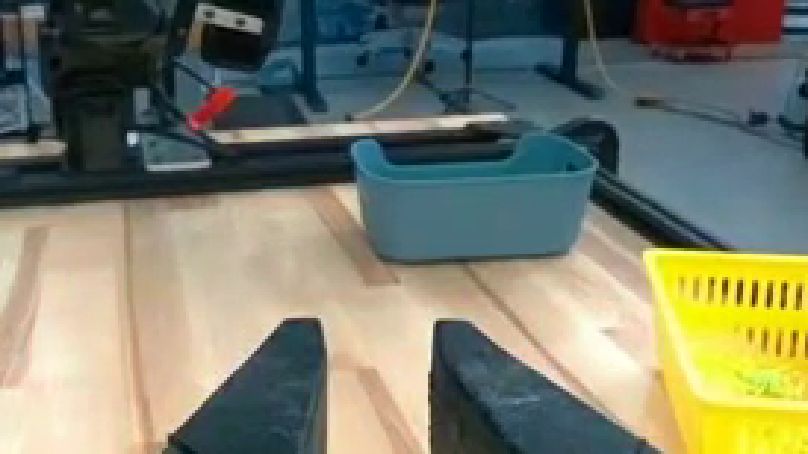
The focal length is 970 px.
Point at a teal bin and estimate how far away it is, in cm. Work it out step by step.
Location: (449, 213)
Endpoints: (359, 202), (589, 194)
Span in the image = sqrt((589 - 359)^2 + (202 - 194)^2) = 230 px
Physical span: about 14.6 cm
Distance = focal length * physical span / span in the image = 970 * 14.6 / 230 = 61.6 cm
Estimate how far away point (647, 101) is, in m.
4.230
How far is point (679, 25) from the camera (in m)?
4.797
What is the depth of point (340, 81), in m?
4.422
